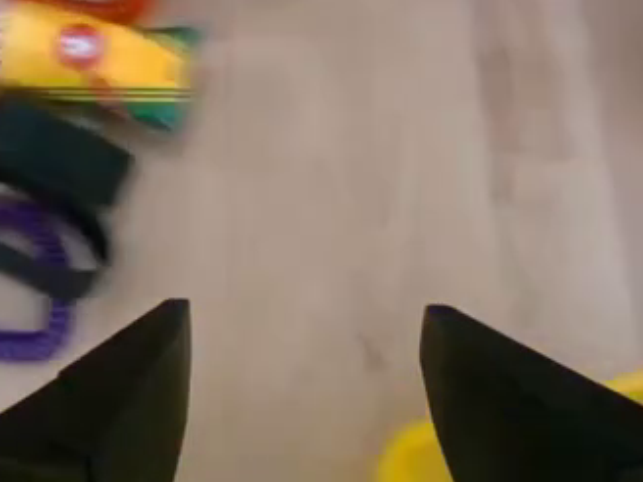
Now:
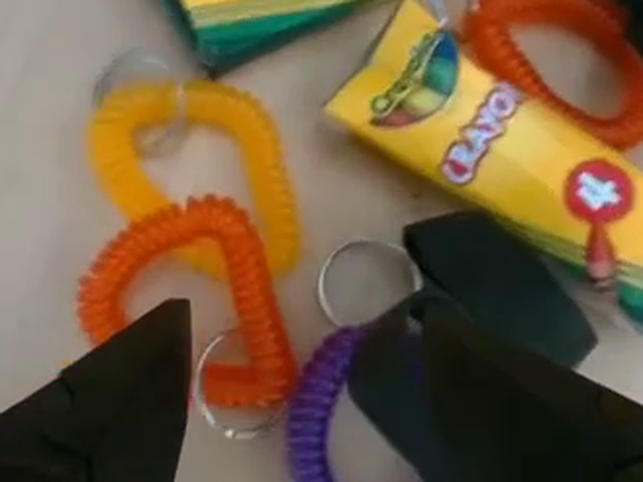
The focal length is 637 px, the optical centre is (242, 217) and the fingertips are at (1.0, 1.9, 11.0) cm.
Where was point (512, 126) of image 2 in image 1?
[11, 23]
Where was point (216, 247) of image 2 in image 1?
out of view
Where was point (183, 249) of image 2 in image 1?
out of view
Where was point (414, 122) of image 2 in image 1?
out of view
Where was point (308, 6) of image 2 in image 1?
out of view
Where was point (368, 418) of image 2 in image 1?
out of view
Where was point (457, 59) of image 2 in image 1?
out of view
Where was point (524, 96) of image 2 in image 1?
[22, 2]
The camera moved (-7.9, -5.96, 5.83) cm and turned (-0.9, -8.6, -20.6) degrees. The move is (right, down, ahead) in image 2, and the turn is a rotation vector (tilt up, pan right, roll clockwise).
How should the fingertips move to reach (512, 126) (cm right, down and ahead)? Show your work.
Match in image 1: (11, 23)
Lens distortion: small
Corrected for the turn = (11, 23) rotated by (0.9, 8.6, 20.6) degrees = (192, -32)
Shift in x = 192 - 512 = -320 px
Pixels from centre = 192 - 242 = -50 px
Depth = (focal length * move right - pixels from centre * move ahead) / shift = (637 * (-7.9) - (-50) * 5.83) / (-320) = (-5032.3 - (-291.5)) / (-320) = -4740.8 / (-320) = 14.8 cm
Right of the camera = (x - centre x) * depth / focal length = (512 - 242) * 14.8 / 637 = 6.3 cm
Down from the camera = (y - centre y) * depth / focal length = (126 - 217) * 14.8 / 637 = -2.1 cm
Offset = (right, down, depth) - fingertips = (6.3, -2.1, 14.8) - (1.0, 1.9, 11.0) = (5.3, -4.0, 3.8) cm
If I closed now, would that point be between the fingertips? no
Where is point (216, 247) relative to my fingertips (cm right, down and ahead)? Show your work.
Match in image 1: out of view, so can't triangulate
Depth by eye ≈ 14.7 cm
Right of the camera = (x - centre x) * depth / focal length = (216 - 242) * 14.7 / 637 = -0.6 cm
Down from the camera = (y - centre y) * depth / focal length = (247 - 217) * 14.7 / 637 = 0.7 cm
Offset = (right, down, depth) - fingertips = (-0.6, 0.7, 14.7) - (1.0, 1.9, 11.0) = (-1.6, -1.2, 3.7) cm
If I closed now, would that point be between the fingertips? no
